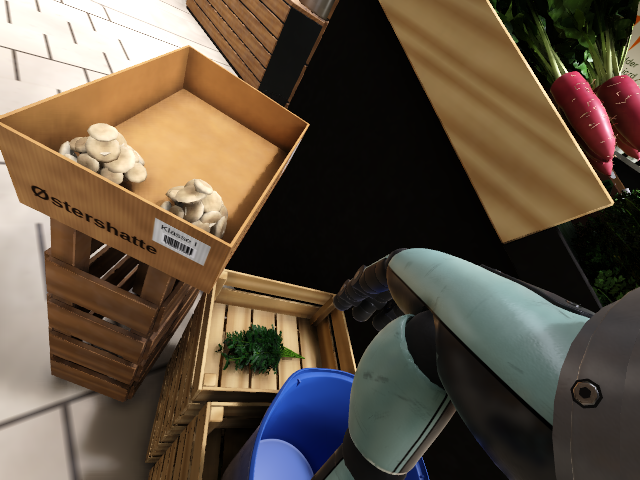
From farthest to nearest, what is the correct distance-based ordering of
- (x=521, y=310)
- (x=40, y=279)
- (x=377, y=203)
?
(x=40, y=279)
(x=377, y=203)
(x=521, y=310)

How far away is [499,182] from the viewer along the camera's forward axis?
1.644ft

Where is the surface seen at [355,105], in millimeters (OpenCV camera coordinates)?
(94, -357, 771)

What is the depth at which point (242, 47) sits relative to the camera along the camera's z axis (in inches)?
118.83

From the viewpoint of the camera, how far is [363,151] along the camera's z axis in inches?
30.13

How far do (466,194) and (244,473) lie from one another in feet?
1.970

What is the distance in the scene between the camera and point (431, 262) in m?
0.103

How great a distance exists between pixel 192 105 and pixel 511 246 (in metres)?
0.693

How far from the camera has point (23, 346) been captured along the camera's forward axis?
32.12 inches

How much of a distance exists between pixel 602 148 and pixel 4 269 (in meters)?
1.544

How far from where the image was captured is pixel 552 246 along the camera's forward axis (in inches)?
18.02

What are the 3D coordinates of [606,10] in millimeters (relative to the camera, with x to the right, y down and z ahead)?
(499, -399, 506)

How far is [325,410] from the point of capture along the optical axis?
0.537m

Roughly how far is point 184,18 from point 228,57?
983 millimetres

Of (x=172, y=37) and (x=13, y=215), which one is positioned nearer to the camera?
(x=13, y=215)

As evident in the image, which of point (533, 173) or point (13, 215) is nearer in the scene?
point (533, 173)

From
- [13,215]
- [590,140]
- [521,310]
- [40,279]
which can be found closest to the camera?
[521,310]

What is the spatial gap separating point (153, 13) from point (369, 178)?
377.8 centimetres

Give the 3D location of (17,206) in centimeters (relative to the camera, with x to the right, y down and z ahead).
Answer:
(-110.2, -12.2, 106.0)

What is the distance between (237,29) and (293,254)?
3.154m

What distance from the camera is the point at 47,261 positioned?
499mm

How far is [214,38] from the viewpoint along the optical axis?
3.401 m

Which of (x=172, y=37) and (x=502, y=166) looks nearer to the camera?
(x=502, y=166)
